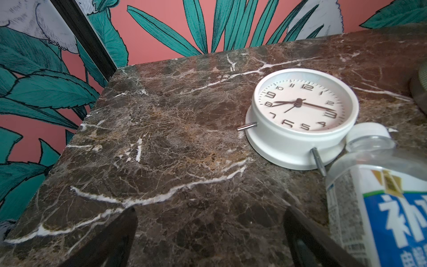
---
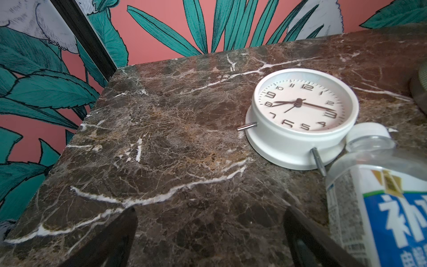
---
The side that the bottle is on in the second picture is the right.
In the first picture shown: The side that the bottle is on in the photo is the right.
